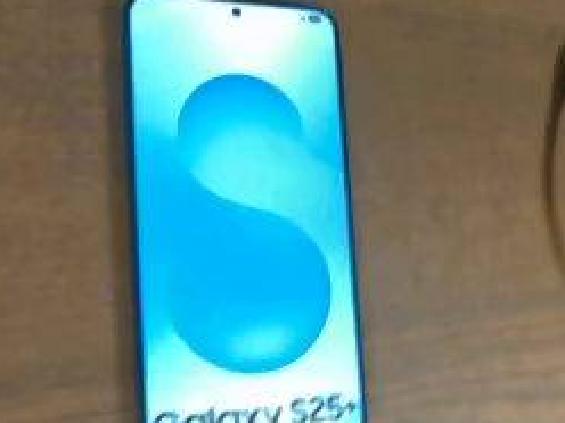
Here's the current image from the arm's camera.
> How big is the depth gap between the spot at <440, 1> and the spot at <115, 228>, in millimetres?
52
> Does the camera see the spot at <5, 419> from a shorter distance than the spot at <475, 417>?
Yes
> Depth of the spot at <322, 349> from the viewer, in millimetres?
254
